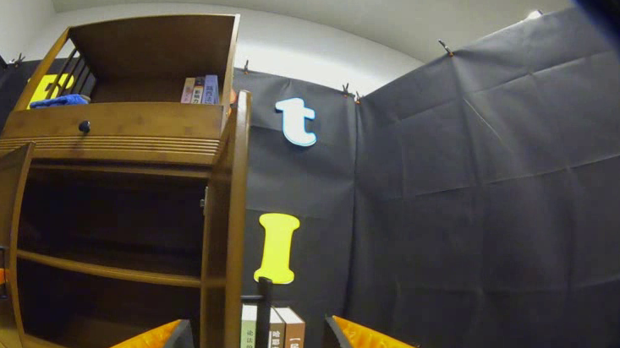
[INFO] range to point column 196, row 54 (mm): 809
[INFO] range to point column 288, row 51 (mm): 1778
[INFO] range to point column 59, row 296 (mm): 461
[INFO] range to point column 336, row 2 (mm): 1802
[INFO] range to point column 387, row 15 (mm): 1900
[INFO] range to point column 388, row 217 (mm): 1021
